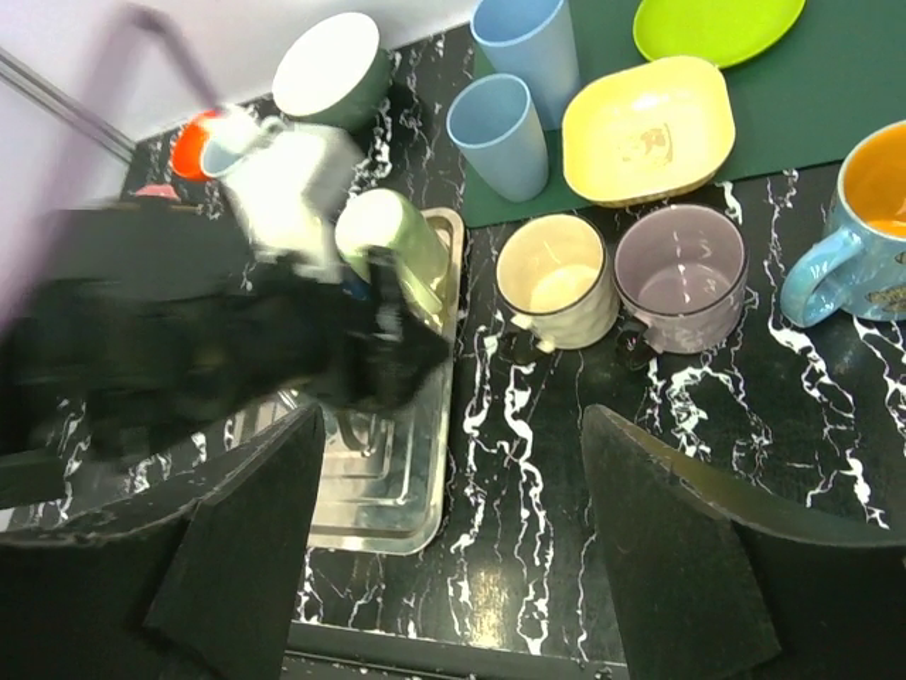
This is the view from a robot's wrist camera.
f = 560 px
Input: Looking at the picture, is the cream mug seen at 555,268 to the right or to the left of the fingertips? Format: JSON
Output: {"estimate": "right"}
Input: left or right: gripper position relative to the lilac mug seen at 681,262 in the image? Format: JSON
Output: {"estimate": "left"}
